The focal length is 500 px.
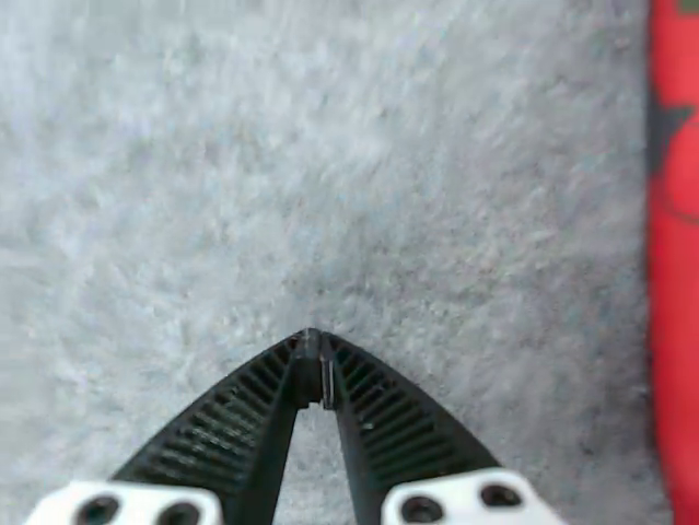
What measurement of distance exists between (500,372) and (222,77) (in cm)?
10.1

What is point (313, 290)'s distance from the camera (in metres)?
0.125

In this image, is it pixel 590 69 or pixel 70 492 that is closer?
pixel 70 492

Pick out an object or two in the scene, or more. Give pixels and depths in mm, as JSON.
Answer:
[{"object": "red shirt", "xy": [675, 219], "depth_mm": 112}]

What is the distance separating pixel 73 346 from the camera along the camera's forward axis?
125mm

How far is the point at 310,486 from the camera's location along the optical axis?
13.3 centimetres

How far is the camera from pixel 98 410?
127 millimetres

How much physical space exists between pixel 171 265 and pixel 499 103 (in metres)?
0.089

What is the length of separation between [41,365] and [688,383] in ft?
0.511

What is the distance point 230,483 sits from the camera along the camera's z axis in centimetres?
8.0

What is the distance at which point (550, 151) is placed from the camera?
0.122m

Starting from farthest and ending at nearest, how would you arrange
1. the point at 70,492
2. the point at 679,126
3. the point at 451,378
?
the point at 451,378, the point at 679,126, the point at 70,492

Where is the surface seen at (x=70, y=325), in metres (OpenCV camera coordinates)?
(-0.070, 0.016, 0.124)

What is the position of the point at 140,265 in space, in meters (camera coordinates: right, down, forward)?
(-0.052, 0.001, 0.122)

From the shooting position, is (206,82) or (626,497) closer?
(206,82)

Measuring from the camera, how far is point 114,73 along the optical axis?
115 millimetres

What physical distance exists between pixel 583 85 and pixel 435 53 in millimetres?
36

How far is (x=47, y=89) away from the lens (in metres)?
0.115
